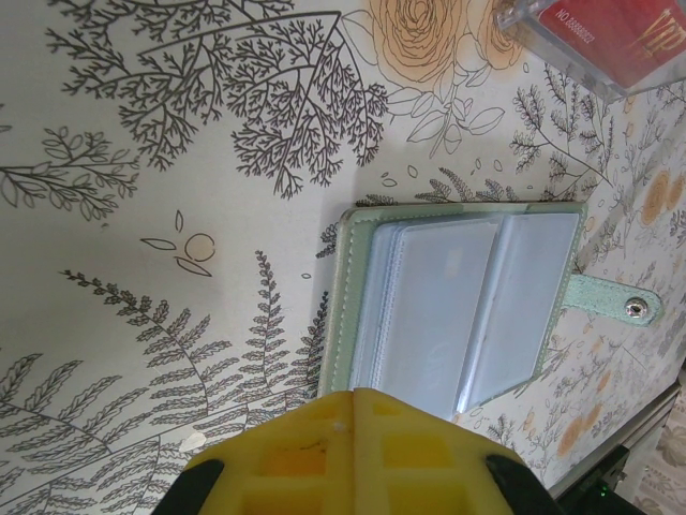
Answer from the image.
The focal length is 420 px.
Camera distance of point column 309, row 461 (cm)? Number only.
7.3
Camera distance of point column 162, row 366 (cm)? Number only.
10.6
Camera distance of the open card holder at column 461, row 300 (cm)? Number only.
16.0
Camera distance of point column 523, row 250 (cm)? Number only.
18.2
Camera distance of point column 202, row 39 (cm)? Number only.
8.7
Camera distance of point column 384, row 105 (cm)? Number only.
12.2
